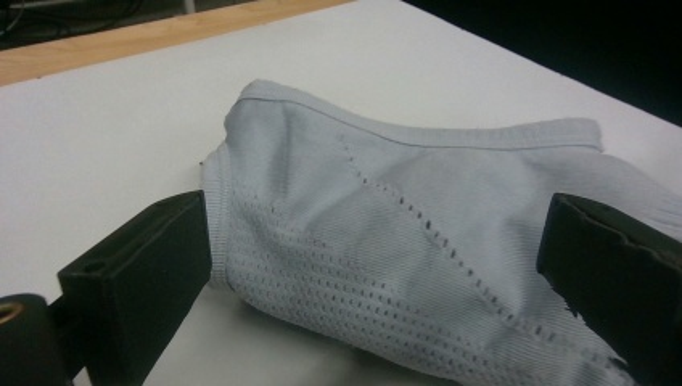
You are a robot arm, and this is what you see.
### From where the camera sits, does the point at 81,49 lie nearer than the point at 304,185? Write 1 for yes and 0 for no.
0

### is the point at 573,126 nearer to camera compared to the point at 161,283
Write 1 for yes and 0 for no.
0

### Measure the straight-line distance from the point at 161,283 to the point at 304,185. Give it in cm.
7.5 cm

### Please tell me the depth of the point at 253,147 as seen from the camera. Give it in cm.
14.9 cm

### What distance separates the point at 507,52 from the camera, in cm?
39.3 cm

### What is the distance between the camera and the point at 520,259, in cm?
12.5 cm

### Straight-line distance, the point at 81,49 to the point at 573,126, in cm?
39.6 cm

